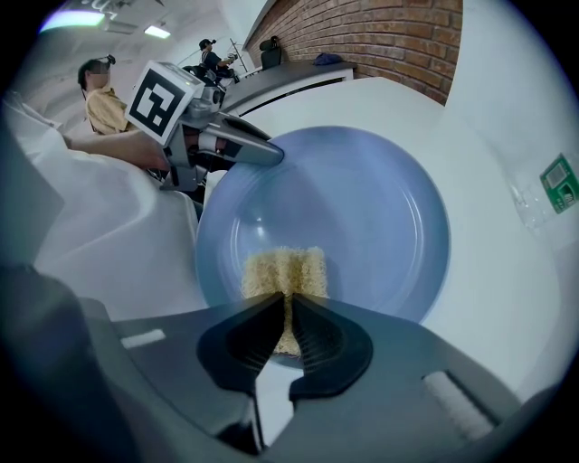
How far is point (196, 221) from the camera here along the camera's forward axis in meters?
0.207

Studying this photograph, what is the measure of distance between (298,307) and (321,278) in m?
0.035

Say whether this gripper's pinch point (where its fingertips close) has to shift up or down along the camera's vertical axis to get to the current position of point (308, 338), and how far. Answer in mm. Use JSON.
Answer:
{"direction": "down", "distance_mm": 31}

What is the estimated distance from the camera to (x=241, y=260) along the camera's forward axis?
15.7 cm

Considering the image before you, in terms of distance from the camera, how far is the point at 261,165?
0.182 meters

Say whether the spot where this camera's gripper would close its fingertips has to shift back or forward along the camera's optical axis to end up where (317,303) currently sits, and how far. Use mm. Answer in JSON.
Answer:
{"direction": "back", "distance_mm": 21}

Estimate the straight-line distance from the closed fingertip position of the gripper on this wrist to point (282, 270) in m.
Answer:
0.018

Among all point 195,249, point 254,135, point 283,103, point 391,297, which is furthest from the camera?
point 283,103

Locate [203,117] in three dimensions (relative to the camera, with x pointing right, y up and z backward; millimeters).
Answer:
(-99, 124, -115)

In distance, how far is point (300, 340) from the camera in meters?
0.094

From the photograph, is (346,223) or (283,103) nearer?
(346,223)

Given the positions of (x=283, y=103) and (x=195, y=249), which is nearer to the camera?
(x=195, y=249)

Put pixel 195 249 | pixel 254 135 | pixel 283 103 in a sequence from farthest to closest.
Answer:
1. pixel 283 103
2. pixel 254 135
3. pixel 195 249

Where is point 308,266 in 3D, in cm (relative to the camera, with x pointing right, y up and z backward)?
(1.8, -3.7, -12.0)

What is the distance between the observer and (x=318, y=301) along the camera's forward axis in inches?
3.51

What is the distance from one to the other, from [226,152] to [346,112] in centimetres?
25.3

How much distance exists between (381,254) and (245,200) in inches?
7.03

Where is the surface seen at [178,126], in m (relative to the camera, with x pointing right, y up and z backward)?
(-0.106, 0.095, -0.091)

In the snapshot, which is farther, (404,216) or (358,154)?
(358,154)

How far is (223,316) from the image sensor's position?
0.201ft

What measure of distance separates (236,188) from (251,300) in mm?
150

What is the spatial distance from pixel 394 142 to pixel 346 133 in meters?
0.095

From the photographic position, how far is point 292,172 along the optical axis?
0.600 ft

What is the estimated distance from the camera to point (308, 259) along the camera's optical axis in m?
0.122

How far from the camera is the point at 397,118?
17.9 centimetres

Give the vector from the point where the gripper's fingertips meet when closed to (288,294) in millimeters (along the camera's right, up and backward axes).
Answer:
(6, -7, -4)
